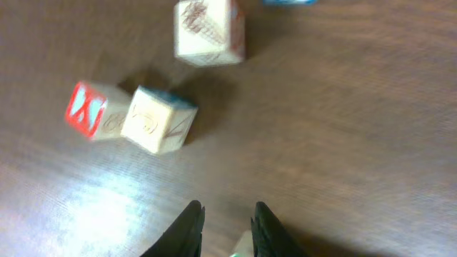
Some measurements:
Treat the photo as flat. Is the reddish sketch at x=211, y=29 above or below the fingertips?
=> above
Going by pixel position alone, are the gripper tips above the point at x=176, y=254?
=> yes
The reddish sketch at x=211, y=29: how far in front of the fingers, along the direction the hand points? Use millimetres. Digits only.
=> 60
